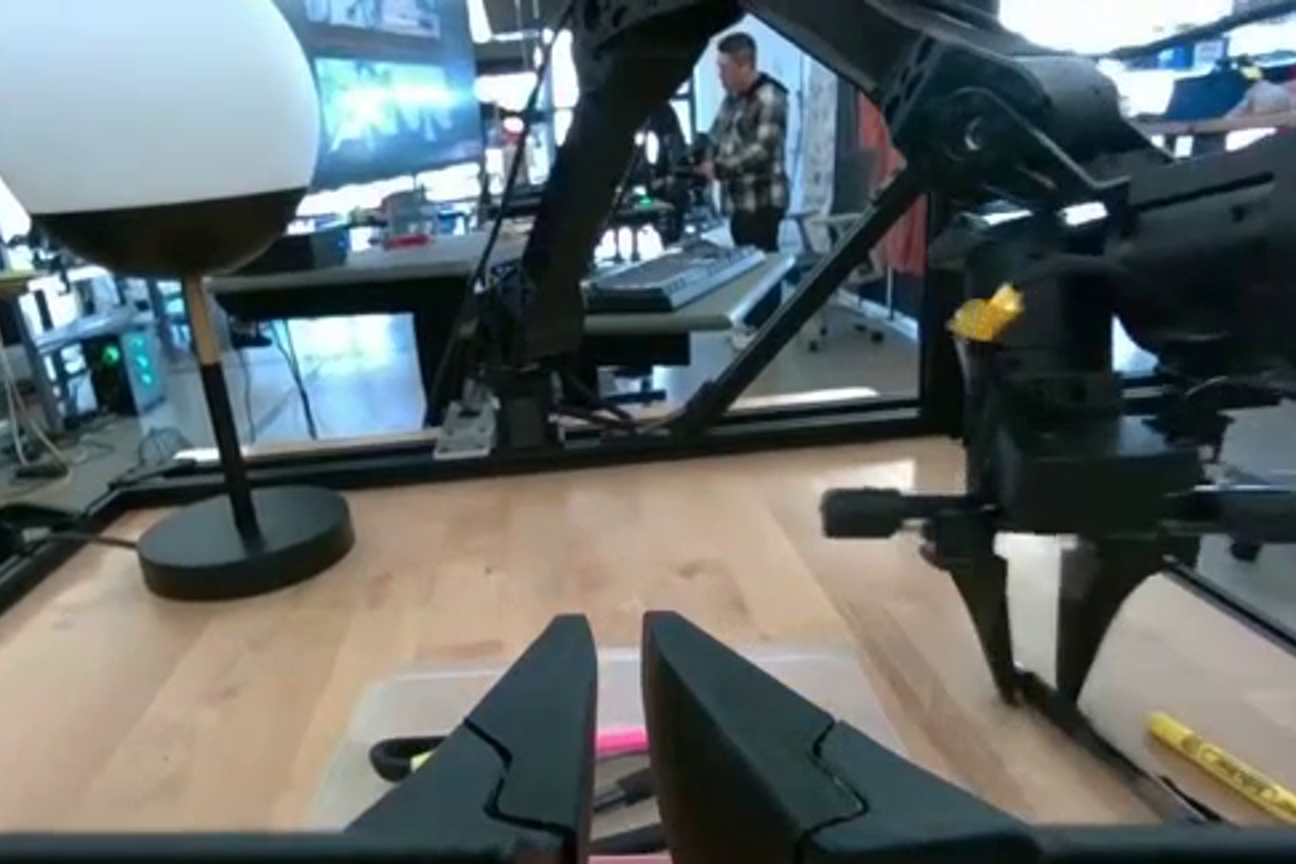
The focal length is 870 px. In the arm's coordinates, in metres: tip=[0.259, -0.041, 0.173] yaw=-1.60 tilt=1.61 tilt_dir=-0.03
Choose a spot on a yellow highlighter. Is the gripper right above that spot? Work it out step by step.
Yellow highlighter: pixel (1196, 748)
Going straight down, the gripper lands: below the picture
Gap right in the picture ~ 0.245 m
Gap up in the picture ~ 0.201 m
Picture right, in the arm's axes = (cos(yaw), sin(yaw)) = (cos(-1.60), sin(-1.60)) = (-0.029, -1.000)
Picture up, in the arm's axes = (-sin(yaw), cos(yaw)) = (1.000, -0.029)
Move = gap right * picture right + gap up * picture up = 0.245 * (-0.029, -1.000) + 0.201 * (1.000, -0.029) = (0.194, -0.251) m
New position = tip + move = (0.259, -0.041) + (0.194, -0.251) = (0.453, -0.292) m
Distance to move = sqrt(0.194**2 + (-0.251)**2) = 0.317 m
Lined up (within 0.02 m)? 0.317 >= 0.02, so no
